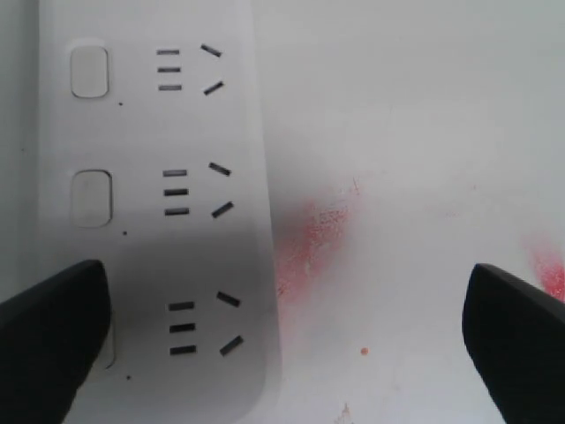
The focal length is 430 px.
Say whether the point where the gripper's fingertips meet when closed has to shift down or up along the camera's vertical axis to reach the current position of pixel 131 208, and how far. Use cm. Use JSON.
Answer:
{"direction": "up", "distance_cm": 2.9}

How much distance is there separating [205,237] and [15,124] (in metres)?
0.088

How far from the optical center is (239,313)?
0.462ft

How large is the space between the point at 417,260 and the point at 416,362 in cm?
4.0

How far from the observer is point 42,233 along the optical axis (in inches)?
5.35

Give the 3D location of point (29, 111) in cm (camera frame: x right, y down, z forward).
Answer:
(-9.5, -3.2, 16.7)

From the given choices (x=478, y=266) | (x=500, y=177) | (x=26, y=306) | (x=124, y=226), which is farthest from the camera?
(x=500, y=177)

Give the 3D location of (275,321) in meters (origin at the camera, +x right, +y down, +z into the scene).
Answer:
(-0.002, 0.047, 0.161)

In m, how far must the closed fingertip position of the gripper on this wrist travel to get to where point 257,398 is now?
0.035

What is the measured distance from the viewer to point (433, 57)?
20.0 cm

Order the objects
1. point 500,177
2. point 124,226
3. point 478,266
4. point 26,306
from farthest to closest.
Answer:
point 500,177 > point 124,226 > point 478,266 > point 26,306

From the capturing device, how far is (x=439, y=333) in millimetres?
176

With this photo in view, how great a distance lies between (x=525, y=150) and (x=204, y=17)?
0.150 metres

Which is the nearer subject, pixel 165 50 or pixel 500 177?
pixel 165 50

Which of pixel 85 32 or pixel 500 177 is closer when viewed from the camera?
pixel 85 32

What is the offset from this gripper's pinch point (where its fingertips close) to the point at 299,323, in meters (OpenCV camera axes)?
(0.006, 0.016, 0.048)

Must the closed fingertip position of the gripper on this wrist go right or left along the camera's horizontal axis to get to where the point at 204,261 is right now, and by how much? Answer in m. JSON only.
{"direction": "left", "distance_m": 0.026}

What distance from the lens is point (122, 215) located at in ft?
0.454

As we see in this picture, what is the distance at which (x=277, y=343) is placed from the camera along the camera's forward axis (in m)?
0.156

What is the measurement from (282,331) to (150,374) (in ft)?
0.173

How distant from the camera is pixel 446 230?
185mm

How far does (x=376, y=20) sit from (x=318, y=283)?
4.74 inches

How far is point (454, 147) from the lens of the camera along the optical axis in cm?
19.3

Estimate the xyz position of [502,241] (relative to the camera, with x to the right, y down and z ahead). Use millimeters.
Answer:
(95, 20, 188)

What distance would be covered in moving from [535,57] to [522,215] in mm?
78

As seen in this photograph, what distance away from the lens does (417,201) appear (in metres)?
0.185

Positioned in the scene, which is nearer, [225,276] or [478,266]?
[478,266]
